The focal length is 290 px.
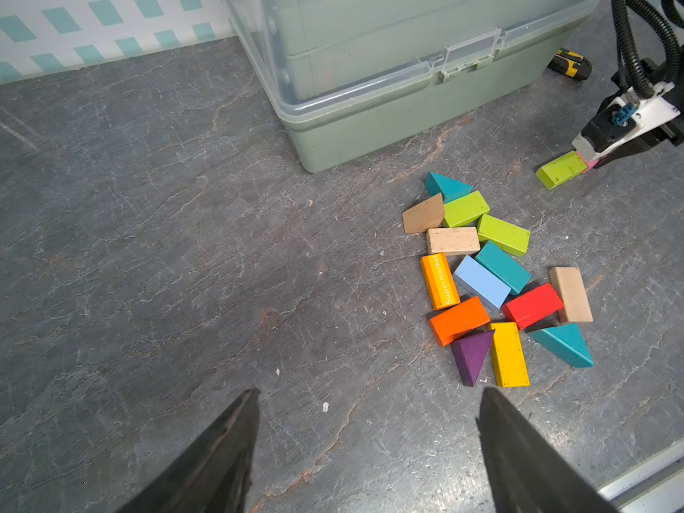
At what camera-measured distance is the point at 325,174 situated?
1.282ft

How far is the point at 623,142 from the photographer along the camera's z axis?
27.5 cm

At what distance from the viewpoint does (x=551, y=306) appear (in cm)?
29.8

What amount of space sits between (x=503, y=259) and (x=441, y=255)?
0.242 feet

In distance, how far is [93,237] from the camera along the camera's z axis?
1.231 ft

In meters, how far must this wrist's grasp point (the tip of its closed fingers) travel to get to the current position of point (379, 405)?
0.218

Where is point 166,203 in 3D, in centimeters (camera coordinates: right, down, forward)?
(-22.2, -6.4, 38.7)

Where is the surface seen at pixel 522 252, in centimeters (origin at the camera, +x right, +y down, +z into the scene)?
(21.6, -0.5, 32.3)

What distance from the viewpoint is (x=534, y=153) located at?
0.386 m

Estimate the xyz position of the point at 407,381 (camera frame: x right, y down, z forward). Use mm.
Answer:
(70, 121, 296)

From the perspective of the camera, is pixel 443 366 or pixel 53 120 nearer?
pixel 443 366

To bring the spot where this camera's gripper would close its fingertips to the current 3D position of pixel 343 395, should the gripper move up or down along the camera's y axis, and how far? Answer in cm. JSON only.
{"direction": "down", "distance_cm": 8.4}

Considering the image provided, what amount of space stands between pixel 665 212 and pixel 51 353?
29.55 inches

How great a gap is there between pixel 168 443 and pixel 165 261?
178 mm

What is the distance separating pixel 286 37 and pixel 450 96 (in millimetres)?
219

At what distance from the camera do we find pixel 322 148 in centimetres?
33.8

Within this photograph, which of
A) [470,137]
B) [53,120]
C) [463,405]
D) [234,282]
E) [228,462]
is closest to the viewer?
[228,462]

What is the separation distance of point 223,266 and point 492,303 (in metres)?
0.311

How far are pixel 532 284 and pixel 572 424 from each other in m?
0.137

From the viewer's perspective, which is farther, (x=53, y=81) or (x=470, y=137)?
(x=53, y=81)

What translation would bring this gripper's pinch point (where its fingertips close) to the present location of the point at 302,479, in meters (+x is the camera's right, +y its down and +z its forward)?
(-0.045, 0.145, 0.179)

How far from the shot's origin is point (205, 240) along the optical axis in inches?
14.40

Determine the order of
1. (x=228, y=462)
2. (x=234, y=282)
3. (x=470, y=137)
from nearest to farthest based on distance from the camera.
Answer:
(x=228, y=462) < (x=234, y=282) < (x=470, y=137)

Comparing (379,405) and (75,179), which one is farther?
(75,179)

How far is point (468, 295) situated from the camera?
0.322m

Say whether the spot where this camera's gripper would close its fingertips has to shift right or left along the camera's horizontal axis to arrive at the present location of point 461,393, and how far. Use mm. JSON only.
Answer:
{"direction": "right", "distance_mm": 115}

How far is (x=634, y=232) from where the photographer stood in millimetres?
337
